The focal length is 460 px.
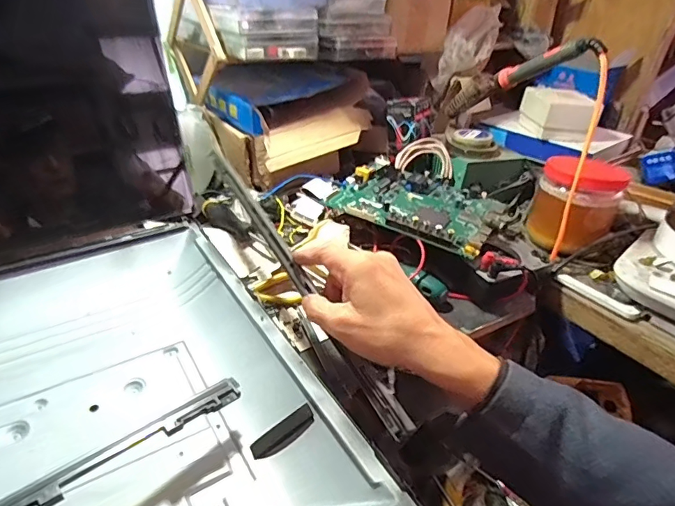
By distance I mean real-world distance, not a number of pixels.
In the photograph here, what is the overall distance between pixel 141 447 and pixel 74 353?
13.0 centimetres

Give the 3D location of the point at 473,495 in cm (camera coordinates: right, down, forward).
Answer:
(14.9, 26.9, 52.5)

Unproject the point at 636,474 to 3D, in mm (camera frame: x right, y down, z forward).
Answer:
(196, 146, 320)

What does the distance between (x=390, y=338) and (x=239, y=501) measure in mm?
157

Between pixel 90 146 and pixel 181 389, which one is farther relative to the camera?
pixel 90 146

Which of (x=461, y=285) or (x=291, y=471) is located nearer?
(x=291, y=471)

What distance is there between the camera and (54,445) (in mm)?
342

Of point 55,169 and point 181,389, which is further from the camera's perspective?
point 55,169

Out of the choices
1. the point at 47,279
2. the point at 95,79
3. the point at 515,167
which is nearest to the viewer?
the point at 47,279

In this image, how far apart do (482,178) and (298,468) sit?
0.519 meters

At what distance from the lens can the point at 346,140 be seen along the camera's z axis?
2.302ft

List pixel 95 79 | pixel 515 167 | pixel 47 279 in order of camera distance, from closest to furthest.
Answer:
pixel 47 279 < pixel 515 167 < pixel 95 79

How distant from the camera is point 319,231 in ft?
1.857

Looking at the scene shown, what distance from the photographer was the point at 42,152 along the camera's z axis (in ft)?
3.170

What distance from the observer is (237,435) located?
36.4cm

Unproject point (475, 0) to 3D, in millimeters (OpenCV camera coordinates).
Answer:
(246, -454, 851)

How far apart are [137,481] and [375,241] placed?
372 millimetres

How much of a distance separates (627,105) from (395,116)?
0.574 metres

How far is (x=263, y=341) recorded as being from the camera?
41.4 cm

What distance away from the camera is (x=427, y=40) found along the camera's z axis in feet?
2.421

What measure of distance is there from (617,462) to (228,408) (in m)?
0.285

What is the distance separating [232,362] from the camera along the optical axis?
41.2cm

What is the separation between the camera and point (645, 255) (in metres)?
0.553
